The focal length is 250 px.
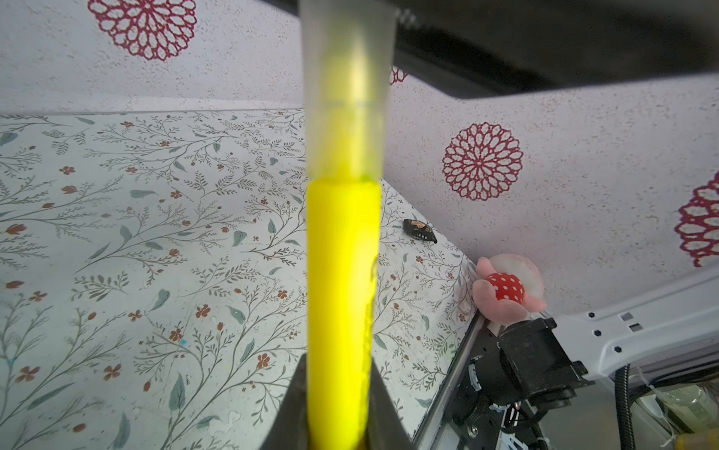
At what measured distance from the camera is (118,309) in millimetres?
286

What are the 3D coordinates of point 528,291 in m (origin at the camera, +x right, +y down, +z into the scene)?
(0.380, 0.128, 0.502)

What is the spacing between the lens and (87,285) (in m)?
0.290

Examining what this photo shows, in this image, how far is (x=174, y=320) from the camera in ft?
0.988

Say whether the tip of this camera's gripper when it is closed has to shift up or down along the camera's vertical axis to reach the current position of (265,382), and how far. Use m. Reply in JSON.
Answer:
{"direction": "down", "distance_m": 0.124}

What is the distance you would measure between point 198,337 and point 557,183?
67.9cm

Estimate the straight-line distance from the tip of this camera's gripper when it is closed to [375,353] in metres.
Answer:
0.309

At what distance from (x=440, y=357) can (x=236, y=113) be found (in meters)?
0.675

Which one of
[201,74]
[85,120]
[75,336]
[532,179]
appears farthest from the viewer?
[201,74]

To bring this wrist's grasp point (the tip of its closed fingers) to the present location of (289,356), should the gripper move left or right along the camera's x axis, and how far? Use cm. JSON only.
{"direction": "left", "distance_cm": 6.2}

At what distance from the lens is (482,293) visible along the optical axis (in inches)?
19.35

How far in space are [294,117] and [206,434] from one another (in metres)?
0.700

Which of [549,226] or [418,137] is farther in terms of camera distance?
[418,137]

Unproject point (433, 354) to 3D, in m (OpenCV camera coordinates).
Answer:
(0.154, 0.200, 0.406)

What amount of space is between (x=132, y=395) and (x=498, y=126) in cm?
72.5

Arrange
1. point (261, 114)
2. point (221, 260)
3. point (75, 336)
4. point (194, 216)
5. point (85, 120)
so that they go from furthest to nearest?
point (261, 114) > point (85, 120) > point (194, 216) > point (221, 260) > point (75, 336)

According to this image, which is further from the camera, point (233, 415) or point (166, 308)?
point (166, 308)

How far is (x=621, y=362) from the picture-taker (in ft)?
0.837

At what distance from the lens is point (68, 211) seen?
335 mm

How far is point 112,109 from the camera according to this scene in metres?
0.510

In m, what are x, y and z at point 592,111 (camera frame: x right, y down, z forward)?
(0.458, -0.186, 0.453)

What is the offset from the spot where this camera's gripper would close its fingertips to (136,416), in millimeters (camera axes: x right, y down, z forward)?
(-190, 122, 144)

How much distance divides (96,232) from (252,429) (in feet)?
1.001

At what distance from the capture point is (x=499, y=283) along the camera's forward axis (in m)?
0.490

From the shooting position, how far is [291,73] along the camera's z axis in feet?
2.451

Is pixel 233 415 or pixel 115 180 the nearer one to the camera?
pixel 233 415

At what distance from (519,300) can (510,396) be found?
0.189 meters
